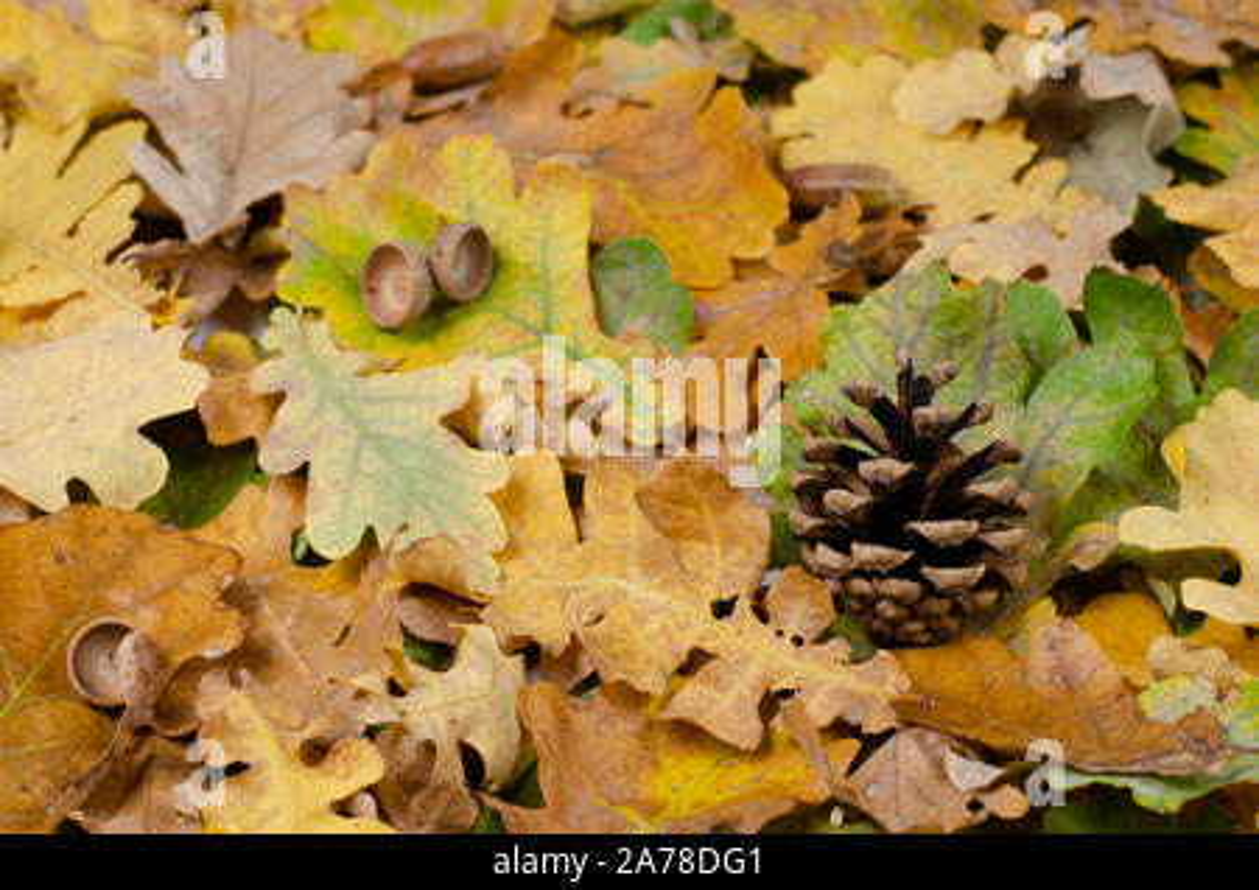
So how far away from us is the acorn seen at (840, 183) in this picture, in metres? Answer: 0.459
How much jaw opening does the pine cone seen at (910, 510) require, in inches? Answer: 1.6
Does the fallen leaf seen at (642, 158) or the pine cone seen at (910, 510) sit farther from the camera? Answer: fallen leaf
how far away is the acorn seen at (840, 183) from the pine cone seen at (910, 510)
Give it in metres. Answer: 0.108
